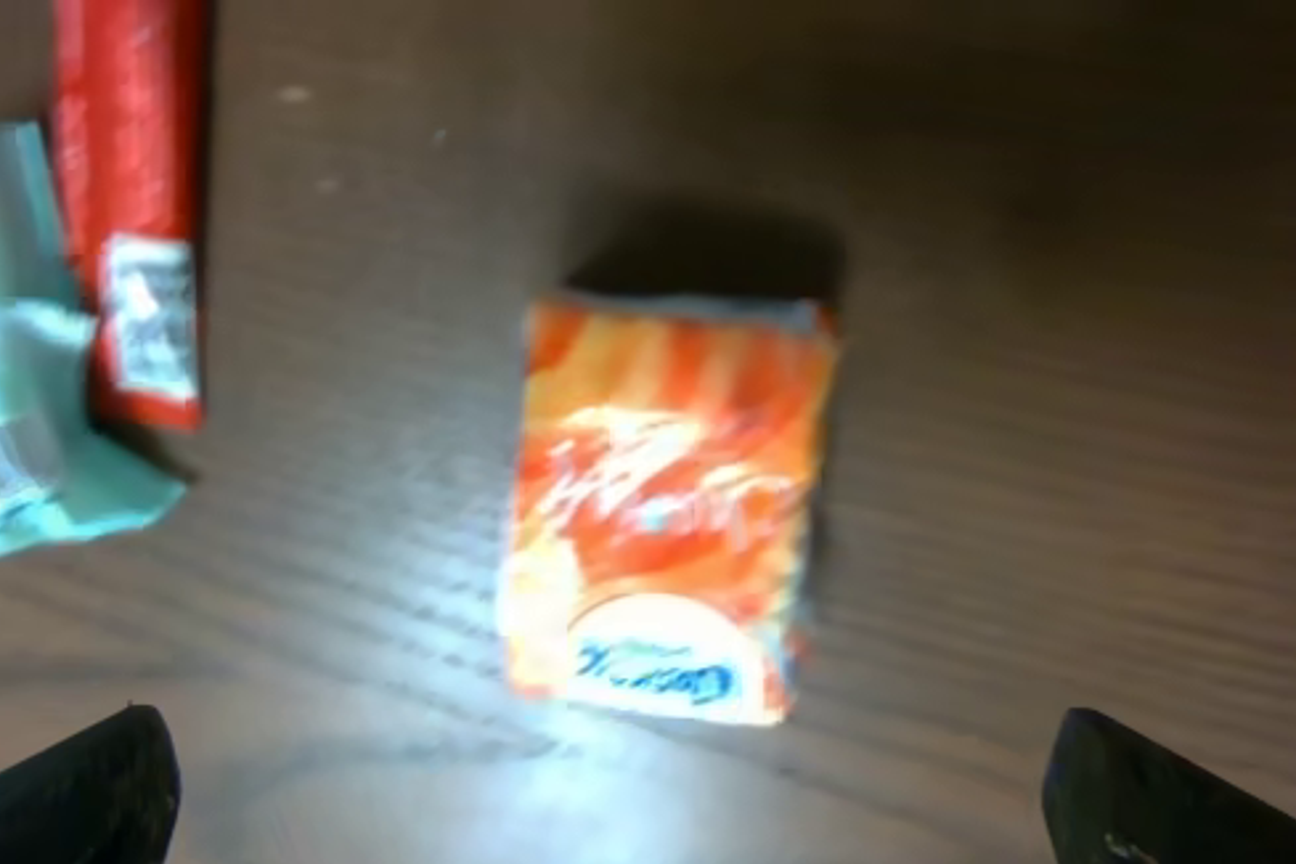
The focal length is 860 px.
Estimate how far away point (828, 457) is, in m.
0.169
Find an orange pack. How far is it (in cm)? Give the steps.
Position in the image: (677, 385)
Edge pixels: (517, 485), (806, 518)
Span in pixels = √((806 - 517)² + (518 - 485)²) = 291 px
True span ≈ 5.0 cm
Depth = focal length · true span / span in pixels = 860 · 5.0 / 291 = 14.8 cm
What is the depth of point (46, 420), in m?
0.171
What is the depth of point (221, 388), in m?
0.184
